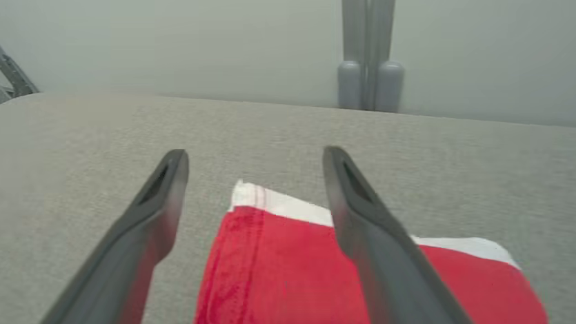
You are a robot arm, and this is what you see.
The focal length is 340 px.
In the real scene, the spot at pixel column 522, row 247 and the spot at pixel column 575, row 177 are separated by 8.6 centimetres, point to point.
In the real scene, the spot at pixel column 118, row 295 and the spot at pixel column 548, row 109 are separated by 65.8 centimetres, point to point.
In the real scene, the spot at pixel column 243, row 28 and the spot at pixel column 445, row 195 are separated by 45.0 centimetres, point to point.
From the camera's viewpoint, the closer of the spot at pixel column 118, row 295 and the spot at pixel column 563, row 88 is the spot at pixel column 118, row 295.
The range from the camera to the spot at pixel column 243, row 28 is 58.5 centimetres.
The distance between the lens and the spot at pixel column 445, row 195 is 27.6 centimetres.
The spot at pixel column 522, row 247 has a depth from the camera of 24.3 centimetres.
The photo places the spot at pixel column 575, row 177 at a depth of 28.0 centimetres.
